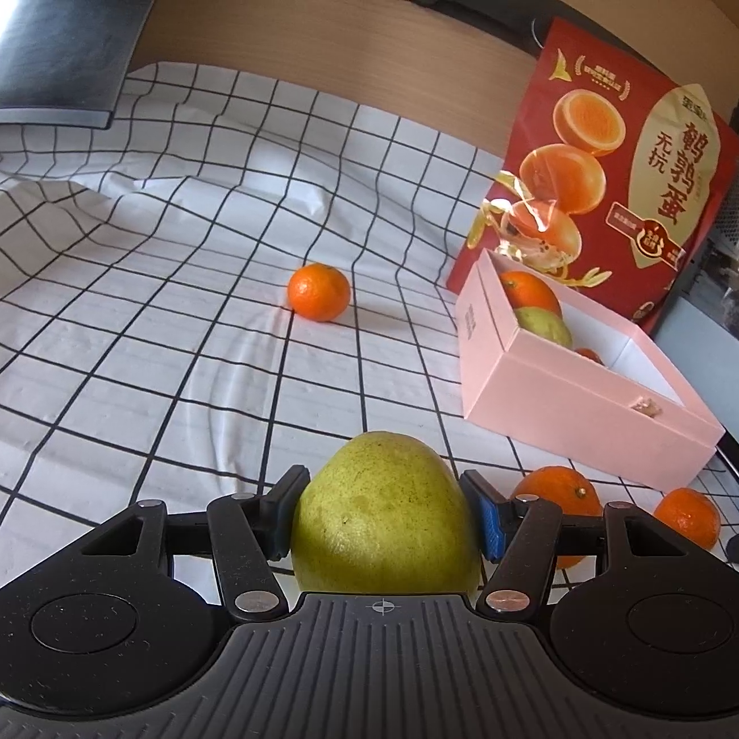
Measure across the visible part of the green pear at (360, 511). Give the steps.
Actual size ≈ 4.9 cm
Edge pixels: (294, 509), (472, 516)
Apparent size = √((472 - 294)² + (516 - 509)²) = 178 px
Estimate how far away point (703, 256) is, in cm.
43.0
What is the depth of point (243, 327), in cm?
25.3
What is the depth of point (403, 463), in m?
0.112
